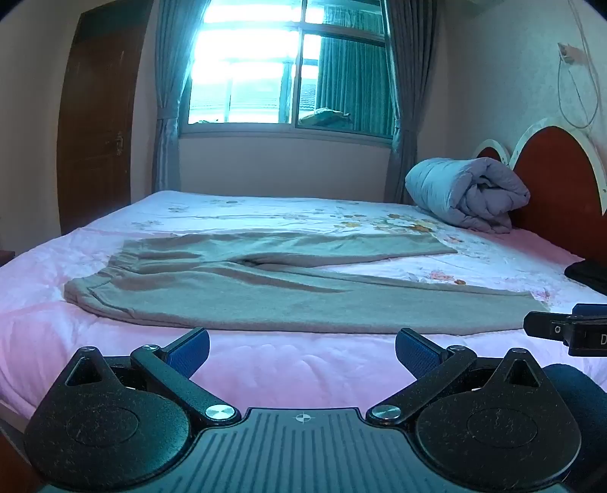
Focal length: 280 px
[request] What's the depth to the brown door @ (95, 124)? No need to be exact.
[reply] Roughly 159 centimeters.
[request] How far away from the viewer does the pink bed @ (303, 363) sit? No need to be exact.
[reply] Looks like 30 centimeters.
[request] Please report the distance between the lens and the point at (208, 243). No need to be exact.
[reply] Roughly 66 centimeters from the viewpoint.
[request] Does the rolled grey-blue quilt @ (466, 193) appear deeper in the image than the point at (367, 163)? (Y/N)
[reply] N
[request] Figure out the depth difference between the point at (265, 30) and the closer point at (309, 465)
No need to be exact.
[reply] Estimated 159 centimeters.
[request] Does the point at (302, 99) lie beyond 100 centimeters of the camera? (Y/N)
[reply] Y
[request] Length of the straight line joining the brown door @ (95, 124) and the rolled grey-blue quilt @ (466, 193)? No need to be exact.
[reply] Around 252 centimeters.
